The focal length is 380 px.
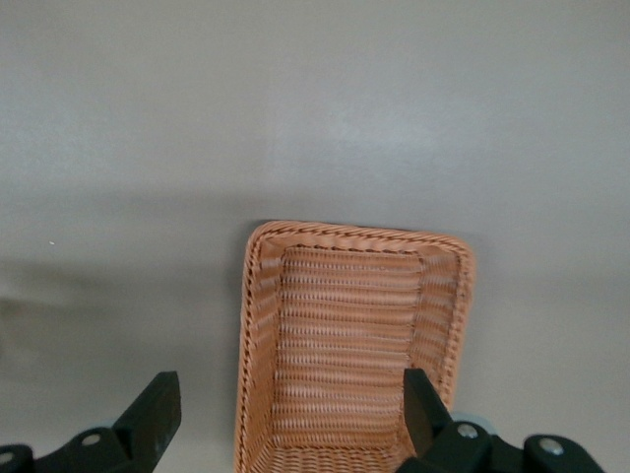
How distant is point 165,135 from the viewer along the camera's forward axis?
432mm

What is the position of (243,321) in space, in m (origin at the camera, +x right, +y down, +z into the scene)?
(-0.080, 0.091, 0.416)

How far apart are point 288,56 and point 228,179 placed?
0.153 meters

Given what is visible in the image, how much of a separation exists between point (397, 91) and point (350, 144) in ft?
0.257

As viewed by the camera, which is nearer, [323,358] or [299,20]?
[299,20]

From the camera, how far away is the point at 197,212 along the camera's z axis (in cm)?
44.9

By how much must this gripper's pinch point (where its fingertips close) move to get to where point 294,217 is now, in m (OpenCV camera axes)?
(-0.016, -0.084, 0.289)

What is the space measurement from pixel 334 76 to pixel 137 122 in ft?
0.750

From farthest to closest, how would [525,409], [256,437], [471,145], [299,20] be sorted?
[525,409], [256,437], [471,145], [299,20]

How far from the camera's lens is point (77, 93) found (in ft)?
1.385

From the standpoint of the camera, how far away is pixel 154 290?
0.464m

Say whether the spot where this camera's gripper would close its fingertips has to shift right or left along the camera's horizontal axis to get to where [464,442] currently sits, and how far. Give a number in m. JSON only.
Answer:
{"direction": "right", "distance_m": 0.049}

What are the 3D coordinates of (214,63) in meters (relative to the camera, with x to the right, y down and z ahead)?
(-0.114, -0.193, 0.419)

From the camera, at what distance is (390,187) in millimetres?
448

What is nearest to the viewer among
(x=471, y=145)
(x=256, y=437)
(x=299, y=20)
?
(x=299, y=20)

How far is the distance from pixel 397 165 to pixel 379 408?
1.023 feet

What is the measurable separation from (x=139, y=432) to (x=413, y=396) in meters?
0.090

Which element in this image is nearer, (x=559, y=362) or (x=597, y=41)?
(x=597, y=41)

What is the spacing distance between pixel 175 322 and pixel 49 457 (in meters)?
0.385

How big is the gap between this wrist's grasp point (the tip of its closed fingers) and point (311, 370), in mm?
338

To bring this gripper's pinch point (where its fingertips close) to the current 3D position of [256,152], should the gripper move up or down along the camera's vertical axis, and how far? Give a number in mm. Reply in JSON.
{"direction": "up", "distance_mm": 158}

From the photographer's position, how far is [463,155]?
0.442 metres

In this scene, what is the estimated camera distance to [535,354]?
1.600 feet

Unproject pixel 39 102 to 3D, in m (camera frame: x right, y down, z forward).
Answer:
(-0.311, -0.152, 0.423)

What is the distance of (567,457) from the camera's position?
3.58 inches

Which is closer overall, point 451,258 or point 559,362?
point 451,258

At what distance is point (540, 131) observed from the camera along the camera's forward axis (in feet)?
1.439
